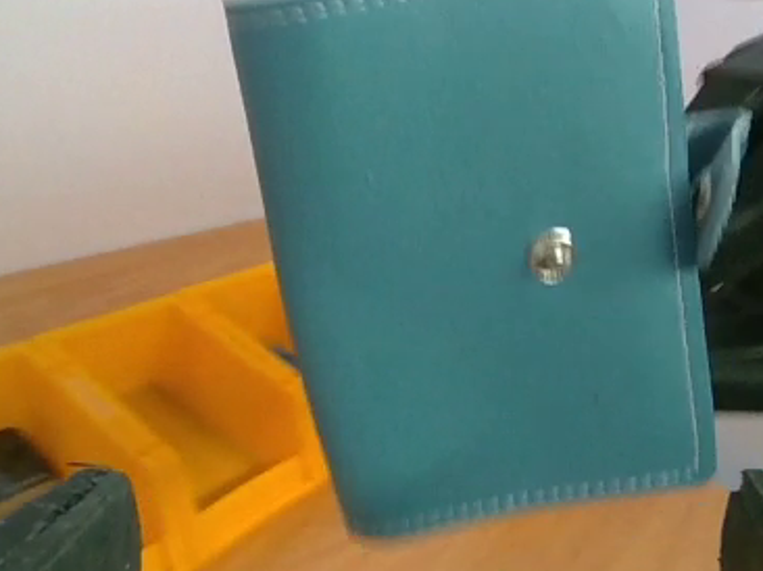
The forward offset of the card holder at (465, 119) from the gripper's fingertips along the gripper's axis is 5.3cm.
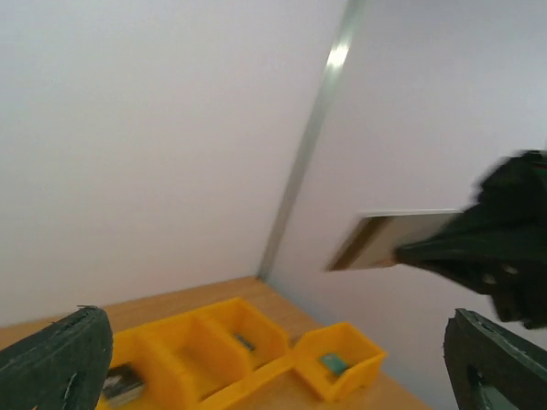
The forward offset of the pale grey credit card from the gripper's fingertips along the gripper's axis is 10.0cm.
